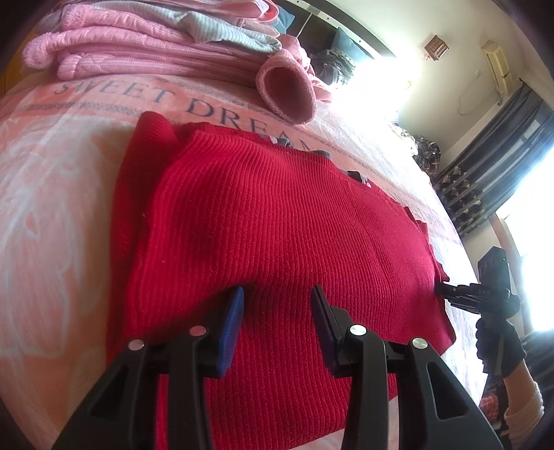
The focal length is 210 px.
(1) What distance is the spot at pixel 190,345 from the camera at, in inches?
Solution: Roughly 2.5 in.
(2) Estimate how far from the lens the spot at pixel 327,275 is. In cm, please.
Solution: Around 14.5 cm.
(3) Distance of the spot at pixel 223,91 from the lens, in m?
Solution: 0.260 m, roughly.
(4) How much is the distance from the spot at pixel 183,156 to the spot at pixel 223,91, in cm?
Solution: That's roughly 22.2 cm.
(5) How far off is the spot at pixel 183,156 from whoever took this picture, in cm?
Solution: The camera is 11.8 cm from the spot at pixel 183,156.
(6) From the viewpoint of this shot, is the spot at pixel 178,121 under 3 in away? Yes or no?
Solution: No
